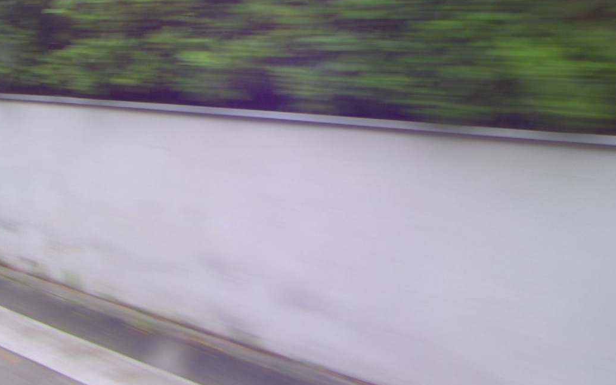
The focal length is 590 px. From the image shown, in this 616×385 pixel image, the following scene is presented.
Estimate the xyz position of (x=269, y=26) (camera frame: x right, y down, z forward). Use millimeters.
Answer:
(-288, -1186, 4310)

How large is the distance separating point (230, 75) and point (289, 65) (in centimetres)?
49

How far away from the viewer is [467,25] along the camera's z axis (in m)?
3.44

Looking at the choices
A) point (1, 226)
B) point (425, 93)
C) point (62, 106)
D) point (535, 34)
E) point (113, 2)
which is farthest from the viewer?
point (1, 226)

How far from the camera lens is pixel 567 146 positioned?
3.41 meters

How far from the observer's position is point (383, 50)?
4.33m

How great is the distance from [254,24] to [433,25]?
1440 millimetres

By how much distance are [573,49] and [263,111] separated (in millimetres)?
2468

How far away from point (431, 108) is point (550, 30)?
78 centimetres

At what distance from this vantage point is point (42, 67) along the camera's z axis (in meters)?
5.77

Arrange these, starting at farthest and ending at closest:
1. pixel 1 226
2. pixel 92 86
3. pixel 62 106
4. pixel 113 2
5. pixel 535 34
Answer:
pixel 1 226 > pixel 62 106 > pixel 92 86 > pixel 113 2 > pixel 535 34

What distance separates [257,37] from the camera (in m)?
4.51

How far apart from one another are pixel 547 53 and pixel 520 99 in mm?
284

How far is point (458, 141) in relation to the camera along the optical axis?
12.1ft

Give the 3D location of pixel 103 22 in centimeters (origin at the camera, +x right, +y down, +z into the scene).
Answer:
(-179, -143, 502)

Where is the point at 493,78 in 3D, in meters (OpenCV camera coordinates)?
(1.08, -0.64, 3.46)

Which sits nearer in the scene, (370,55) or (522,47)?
(522,47)

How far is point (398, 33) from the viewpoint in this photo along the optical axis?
3.71 meters

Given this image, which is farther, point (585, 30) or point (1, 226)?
point (1, 226)

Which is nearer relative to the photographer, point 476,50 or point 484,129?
point 476,50

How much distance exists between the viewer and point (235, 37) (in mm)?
4618

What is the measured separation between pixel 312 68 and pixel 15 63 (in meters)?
3.18

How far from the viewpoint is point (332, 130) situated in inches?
160
